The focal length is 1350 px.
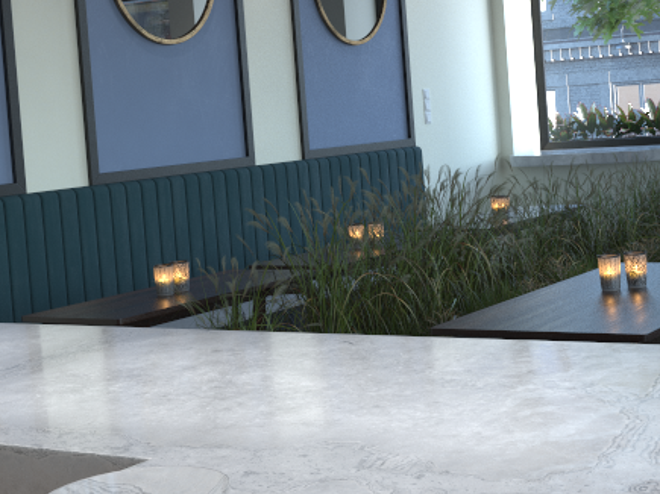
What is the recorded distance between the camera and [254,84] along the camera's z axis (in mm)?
7751

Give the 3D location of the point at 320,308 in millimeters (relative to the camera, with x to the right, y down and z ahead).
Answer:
(-30, 212, 4725)

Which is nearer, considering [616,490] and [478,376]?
[616,490]

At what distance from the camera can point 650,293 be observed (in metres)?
4.41

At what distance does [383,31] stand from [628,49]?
2264 mm

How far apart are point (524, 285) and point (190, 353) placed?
14.2 feet

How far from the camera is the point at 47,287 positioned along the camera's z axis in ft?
20.9

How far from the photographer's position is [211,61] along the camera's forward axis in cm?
744

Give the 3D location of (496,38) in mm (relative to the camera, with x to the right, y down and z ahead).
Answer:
(1274, -1593, 10149)

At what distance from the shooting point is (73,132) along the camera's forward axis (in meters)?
6.60

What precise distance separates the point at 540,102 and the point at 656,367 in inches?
359

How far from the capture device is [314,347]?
192 cm

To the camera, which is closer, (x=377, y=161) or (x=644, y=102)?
(x=377, y=161)

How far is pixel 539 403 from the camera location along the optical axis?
145cm

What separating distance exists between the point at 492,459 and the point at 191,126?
20.3 feet

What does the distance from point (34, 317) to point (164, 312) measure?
0.48m

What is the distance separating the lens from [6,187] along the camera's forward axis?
245 inches

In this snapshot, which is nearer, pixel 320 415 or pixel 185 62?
pixel 320 415

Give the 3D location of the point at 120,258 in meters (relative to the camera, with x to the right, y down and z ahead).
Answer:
(-1.03, 0.05, 6.75)

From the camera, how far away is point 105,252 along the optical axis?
6.67 meters

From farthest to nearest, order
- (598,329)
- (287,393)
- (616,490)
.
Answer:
1. (598,329)
2. (287,393)
3. (616,490)

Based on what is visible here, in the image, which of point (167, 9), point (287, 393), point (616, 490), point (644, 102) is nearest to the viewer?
point (616, 490)

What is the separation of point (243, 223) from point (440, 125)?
2.44m
